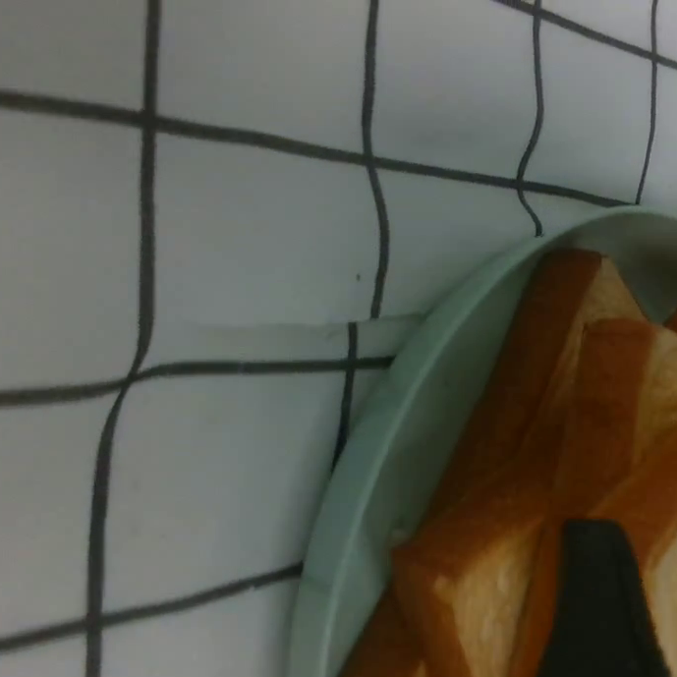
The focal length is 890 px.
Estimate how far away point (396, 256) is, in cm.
17.9
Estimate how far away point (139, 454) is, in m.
0.14
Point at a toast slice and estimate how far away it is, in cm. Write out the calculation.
Position in the image: (645, 374)
Edges: (426, 656), (658, 326)
Size in the image = sqrt((658 - 426)**2 + (656 - 326)**2) = 403 px
Physical size ~ 7.5 cm
Distance from the camera = focal length * physical size / size in the image = 890 * 7.5 / 403 = 16.6 cm
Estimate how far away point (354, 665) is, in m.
0.17
